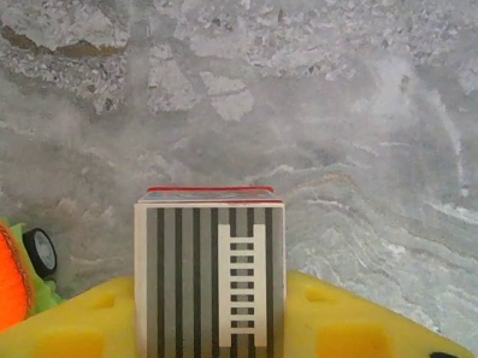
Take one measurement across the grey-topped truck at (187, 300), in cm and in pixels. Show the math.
Physical size: about 2.4 cm
Edges: (135, 300), (284, 300)
Size in pixels = 284 - 135 = 149 px
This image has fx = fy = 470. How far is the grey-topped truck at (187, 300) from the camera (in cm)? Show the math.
Depth = focal length * physical size / size in pixels = 470 * 2.4 / 149 = 7.6 cm
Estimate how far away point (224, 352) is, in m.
0.074
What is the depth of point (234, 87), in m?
0.134
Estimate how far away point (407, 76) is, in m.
0.134
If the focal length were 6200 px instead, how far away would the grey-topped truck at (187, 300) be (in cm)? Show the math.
Depth = focal length * physical size / size in pixels = 6200 * 2.4 / 149 = 99.9 cm
